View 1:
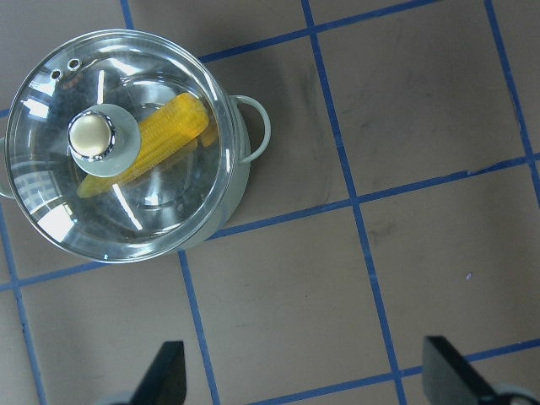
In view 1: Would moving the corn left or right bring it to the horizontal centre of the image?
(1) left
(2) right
2
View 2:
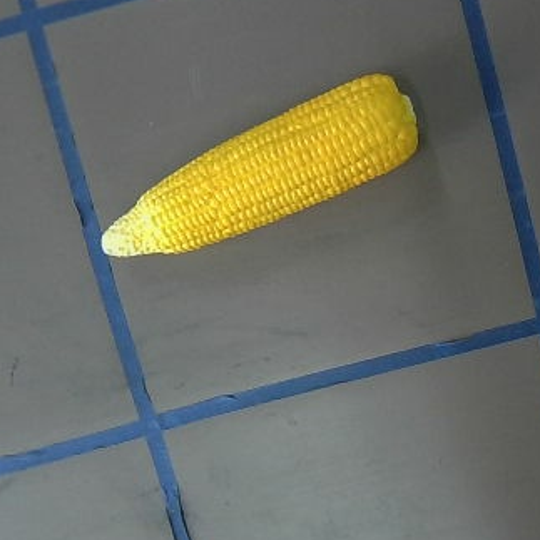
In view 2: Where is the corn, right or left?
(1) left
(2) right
2
